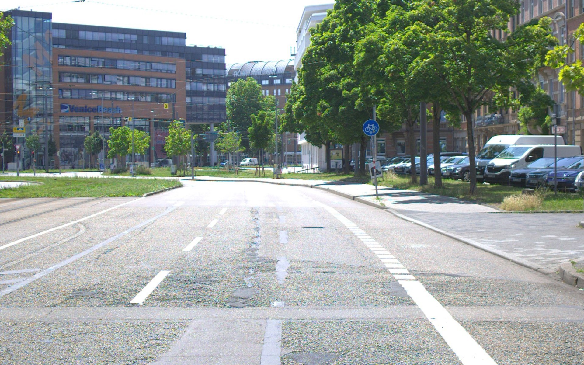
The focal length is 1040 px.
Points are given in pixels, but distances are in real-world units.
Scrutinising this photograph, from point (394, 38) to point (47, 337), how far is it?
29.8m

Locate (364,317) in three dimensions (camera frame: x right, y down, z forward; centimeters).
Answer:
(73, 134, 1018)

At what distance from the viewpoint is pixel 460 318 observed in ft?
33.5

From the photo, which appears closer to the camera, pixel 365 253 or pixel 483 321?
pixel 483 321

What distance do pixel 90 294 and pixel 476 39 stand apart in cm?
2637

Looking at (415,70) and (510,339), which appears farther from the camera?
(415,70)

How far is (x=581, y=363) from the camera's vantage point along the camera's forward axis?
26.0 ft

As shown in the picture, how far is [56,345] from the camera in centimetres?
840

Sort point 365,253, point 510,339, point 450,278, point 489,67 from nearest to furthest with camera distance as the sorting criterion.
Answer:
point 510,339
point 450,278
point 365,253
point 489,67

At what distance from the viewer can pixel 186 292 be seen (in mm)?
11904

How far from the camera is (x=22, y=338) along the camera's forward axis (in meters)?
8.64

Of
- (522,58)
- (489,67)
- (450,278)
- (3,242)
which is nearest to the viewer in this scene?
(450,278)

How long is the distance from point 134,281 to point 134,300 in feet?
5.25

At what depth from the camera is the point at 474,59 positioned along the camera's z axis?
3586 centimetres

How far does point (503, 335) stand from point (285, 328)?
1.95 m

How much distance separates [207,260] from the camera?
1522 cm

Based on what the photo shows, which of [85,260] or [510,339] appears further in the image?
[85,260]

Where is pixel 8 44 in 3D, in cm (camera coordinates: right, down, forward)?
(-1425, -678, 5280)

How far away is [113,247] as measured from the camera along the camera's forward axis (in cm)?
1727

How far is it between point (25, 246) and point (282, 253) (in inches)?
175

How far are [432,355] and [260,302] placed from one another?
331 cm

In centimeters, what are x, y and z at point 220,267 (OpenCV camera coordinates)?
(-96, 121, 1435)

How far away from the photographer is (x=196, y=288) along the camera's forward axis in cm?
1221
